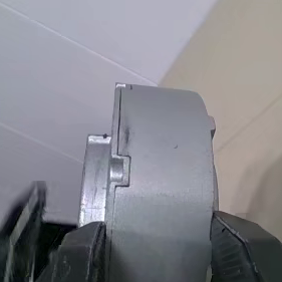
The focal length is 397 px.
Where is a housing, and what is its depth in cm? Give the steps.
Pixel: (161, 227)
Endpoints: (106, 224), (210, 232)
Size in the image = √((210 − 106)² + (232 − 224)²) = 104 px
Actual size ≈ 2.5 cm
Depth = focal length × actual size ÷ size in the image = 397 × 2.5 ÷ 104 = 9.5 cm
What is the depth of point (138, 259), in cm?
9.4
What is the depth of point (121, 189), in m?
0.096
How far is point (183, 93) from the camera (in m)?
0.124
